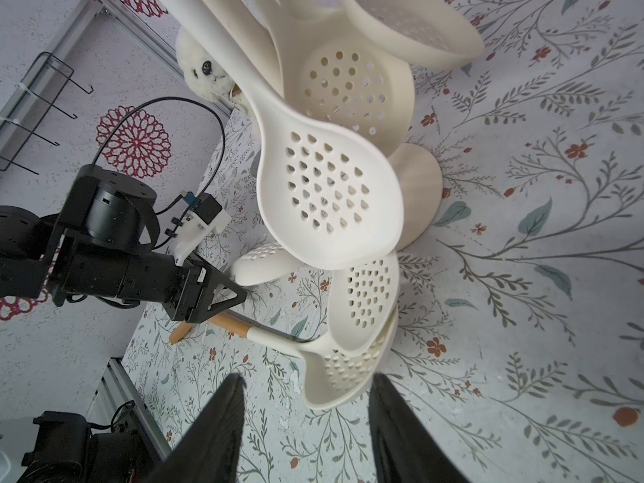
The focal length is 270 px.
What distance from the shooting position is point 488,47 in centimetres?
31.4

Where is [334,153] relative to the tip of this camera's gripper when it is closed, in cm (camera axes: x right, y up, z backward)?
(1.3, 10.5, -8.8)

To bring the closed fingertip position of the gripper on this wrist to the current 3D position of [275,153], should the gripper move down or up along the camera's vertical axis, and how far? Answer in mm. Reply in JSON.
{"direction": "up", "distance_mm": 107}

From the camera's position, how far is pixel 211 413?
73mm

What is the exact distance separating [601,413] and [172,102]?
3.097 feet

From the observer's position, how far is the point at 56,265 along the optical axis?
0.23m

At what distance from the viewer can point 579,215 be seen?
0.21 m

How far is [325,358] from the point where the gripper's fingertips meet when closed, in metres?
0.19

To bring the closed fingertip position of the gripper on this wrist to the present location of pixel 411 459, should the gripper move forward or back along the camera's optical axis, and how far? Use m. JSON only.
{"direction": "back", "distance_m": 0.033}

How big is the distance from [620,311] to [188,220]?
0.39 metres

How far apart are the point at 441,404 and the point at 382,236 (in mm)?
132

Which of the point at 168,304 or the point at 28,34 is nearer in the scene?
the point at 168,304

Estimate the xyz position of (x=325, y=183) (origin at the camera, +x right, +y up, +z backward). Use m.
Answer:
(0.002, 0.040, -0.197)

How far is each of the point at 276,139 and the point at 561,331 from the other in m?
0.23

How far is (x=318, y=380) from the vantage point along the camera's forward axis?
24.4cm

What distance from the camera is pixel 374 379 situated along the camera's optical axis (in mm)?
93

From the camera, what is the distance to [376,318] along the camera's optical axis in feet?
0.72

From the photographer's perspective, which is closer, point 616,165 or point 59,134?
point 616,165

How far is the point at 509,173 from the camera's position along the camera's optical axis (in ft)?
0.82

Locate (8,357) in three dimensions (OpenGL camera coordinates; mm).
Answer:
(-653, -225, -524)

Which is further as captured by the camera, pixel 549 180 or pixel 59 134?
pixel 59 134

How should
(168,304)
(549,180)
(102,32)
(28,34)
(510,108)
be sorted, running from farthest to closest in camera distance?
(102,32) → (28,34) → (168,304) → (510,108) → (549,180)

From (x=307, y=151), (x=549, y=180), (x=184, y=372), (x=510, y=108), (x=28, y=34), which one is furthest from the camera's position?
(x=28, y=34)

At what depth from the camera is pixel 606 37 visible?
24.4cm

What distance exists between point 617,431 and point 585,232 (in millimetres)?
116

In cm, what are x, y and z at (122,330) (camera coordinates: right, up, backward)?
(-52.2, -21.6, -67.7)
